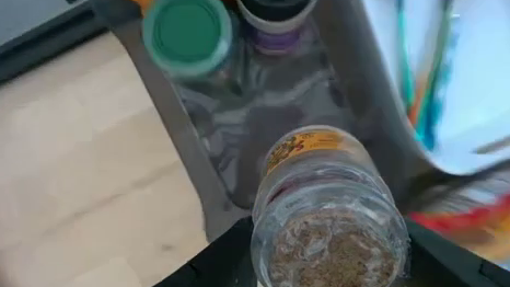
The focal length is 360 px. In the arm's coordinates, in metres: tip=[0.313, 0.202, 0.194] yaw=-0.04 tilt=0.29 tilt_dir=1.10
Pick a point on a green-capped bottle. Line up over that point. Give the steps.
Green-capped bottle: pixel (186, 32)
Where the gripper would land: (320, 228)
Offset right in the picture ≈ -0.050 m
Offset up in the picture ≈ 0.080 m
Picture right, in the arm's axes = (cos(yaw), sin(yaw)) = (cos(-0.04), sin(-0.04)) = (0.999, -0.040)
Picture up, in the arm's axes = (-sin(yaw), cos(yaw)) = (0.040, 0.999)
Move = offset right · picture right + offset up · picture up = -0.050 · (0.999, -0.040) + 0.080 · (0.040, 0.999) = (-0.047, 0.082) m
New position = tip + move = (0.313, 0.202) + (-0.047, 0.082) = (0.266, 0.284) m
Distance to move = √((-0.047)² + 0.082²) = 0.095 m
Lined up before the move (within 0.02 m)? 0.095 ≥ 0.02, so no
